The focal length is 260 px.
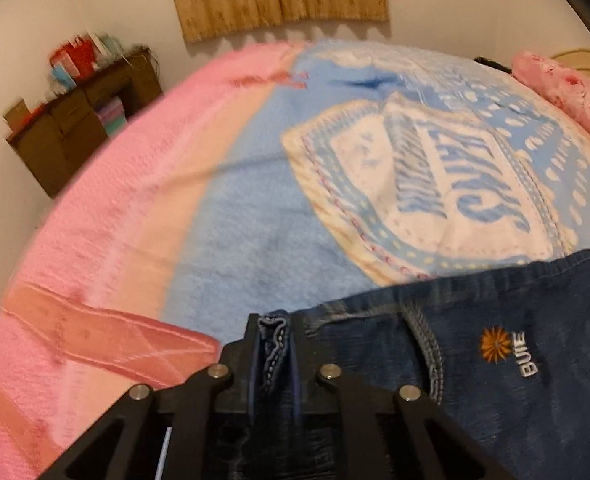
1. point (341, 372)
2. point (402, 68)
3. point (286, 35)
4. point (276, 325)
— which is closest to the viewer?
point (341, 372)

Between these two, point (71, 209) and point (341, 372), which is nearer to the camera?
point (341, 372)

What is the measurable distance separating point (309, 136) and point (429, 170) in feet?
0.44

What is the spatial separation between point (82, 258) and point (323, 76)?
1.689 ft

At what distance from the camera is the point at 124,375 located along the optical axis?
12.2 cm

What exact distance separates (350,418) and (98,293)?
19.4cm

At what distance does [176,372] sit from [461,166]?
32.4 cm

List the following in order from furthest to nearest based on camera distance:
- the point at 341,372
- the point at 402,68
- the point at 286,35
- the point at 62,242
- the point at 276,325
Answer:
the point at 286,35 → the point at 402,68 → the point at 62,242 → the point at 276,325 → the point at 341,372

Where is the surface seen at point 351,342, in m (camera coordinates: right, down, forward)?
(0.033, 0.058, 0.137)

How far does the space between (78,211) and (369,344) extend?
0.988 ft

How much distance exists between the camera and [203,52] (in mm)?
1548

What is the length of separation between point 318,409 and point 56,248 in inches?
10.77

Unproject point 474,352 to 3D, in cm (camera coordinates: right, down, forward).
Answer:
(11.6, 6.8, 12.3)

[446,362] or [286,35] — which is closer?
[446,362]

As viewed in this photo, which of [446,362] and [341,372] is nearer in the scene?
[341,372]

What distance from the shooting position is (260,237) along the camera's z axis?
19.1cm

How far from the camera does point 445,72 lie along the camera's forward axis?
535 millimetres

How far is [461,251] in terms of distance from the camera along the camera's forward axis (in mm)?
174

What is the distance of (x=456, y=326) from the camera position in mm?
136

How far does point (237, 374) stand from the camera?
2.92 inches

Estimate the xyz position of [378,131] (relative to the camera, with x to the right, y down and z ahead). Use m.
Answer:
(0.102, -0.131, 0.281)

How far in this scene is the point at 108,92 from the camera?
45.07 inches

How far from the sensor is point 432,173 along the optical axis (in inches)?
9.12
